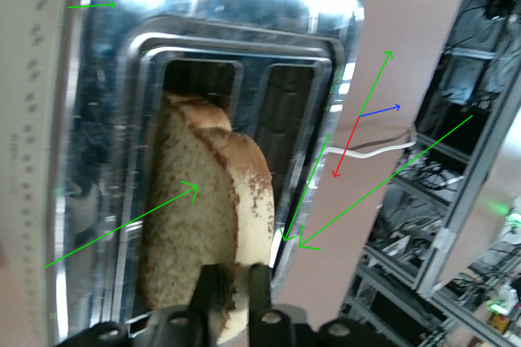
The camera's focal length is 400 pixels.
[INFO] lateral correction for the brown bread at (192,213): left
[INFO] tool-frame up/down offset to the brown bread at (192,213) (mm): 30 up
